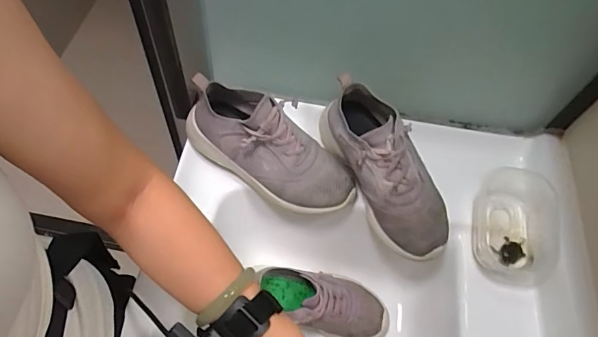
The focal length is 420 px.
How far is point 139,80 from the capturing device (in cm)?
62.6

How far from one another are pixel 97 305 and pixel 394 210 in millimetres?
333

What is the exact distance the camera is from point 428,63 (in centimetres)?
66.4

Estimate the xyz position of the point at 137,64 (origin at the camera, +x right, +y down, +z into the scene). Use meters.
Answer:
(-0.239, -0.154, 0.609)

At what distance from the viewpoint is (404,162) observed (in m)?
0.498

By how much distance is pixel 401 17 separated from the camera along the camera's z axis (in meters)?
0.569

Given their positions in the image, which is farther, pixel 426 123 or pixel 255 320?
pixel 426 123

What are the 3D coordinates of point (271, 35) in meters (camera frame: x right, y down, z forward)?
(-0.043, -0.202, 0.645)

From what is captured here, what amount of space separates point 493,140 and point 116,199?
0.507m

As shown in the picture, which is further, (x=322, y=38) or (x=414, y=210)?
(x=322, y=38)

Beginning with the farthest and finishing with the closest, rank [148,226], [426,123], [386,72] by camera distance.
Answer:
[386,72], [426,123], [148,226]

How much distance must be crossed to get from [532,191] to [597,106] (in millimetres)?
122

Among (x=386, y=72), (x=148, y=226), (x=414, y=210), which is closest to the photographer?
(x=148, y=226)

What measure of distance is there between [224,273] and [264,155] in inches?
7.41

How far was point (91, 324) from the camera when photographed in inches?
14.06

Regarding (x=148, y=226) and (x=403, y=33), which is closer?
(x=148, y=226)

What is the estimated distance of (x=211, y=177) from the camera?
55.6 cm

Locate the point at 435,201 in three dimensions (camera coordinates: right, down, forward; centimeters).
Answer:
(16.1, 4.0, 50.9)

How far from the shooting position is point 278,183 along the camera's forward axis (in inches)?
19.87

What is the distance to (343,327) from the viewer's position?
55.3 centimetres

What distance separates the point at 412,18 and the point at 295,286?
39.3 centimetres

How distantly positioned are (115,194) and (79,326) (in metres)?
0.133

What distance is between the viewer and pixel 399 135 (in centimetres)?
49.4
